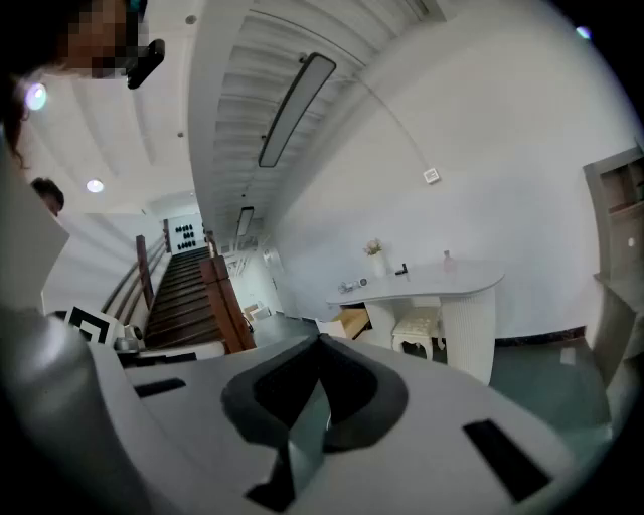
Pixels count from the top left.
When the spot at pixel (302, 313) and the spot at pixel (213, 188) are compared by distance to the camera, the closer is the spot at pixel (213, 188).
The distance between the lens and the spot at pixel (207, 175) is 1.30 m.
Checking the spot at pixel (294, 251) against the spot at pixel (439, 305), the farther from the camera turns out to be the spot at pixel (294, 251).
